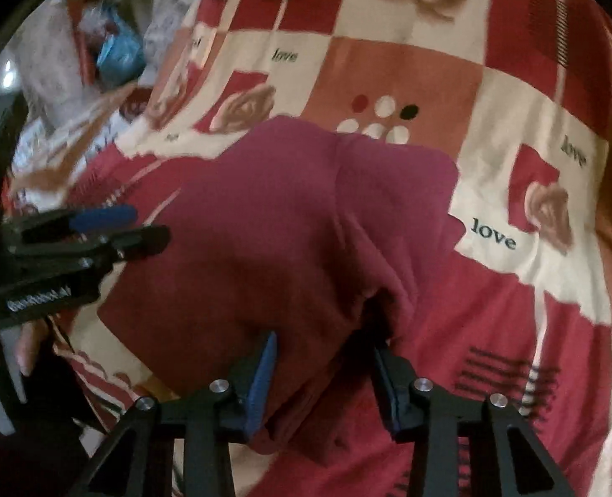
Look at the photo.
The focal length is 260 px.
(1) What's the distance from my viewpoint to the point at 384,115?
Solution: 0.335 meters.
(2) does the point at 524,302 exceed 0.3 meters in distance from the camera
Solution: No.
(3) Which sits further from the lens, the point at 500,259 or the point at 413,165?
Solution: The point at 500,259.
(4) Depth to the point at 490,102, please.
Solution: 0.246 meters.
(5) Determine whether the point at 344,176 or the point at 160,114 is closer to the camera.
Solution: The point at 344,176.
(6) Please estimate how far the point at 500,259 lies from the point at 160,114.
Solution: 0.588 meters.
